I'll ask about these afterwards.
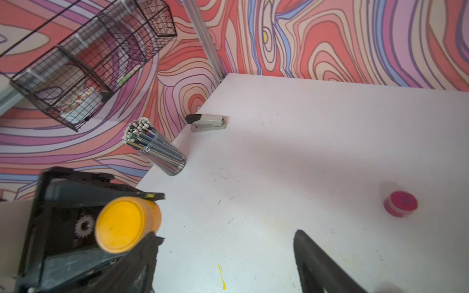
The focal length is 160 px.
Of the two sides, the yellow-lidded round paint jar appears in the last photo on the left.
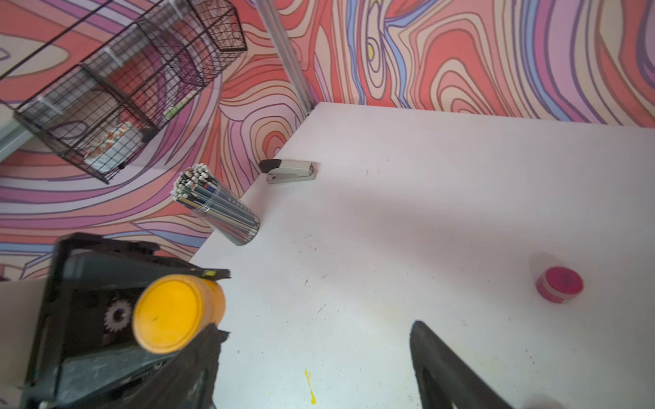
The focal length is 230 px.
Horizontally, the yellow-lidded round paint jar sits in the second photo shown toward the left.
